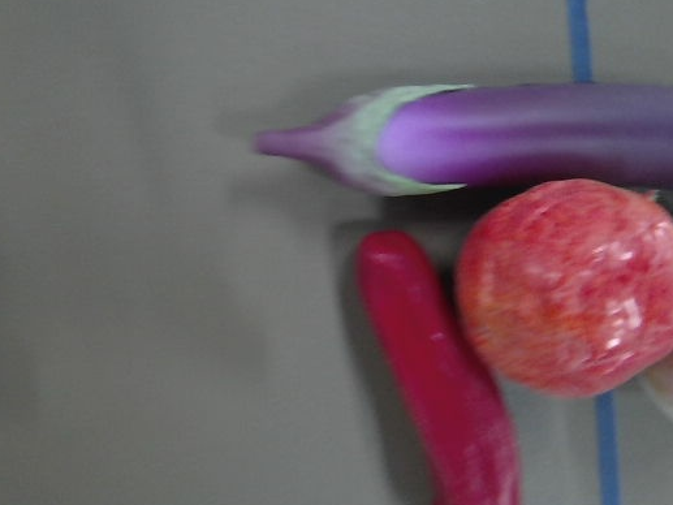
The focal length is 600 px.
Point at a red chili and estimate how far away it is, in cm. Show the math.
Pixel: (451, 393)
Edge pixels: (408, 412), (497, 385)
Size in the image = sqrt((497 - 408)^2 + (412 - 385)^2) = 93 px
Real size: about 3.6 cm
Depth = focal length * real size / size in the image = 600 * 3.6 / 93 = 23.2 cm
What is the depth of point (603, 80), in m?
0.262
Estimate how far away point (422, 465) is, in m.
0.265
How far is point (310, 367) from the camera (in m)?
0.246
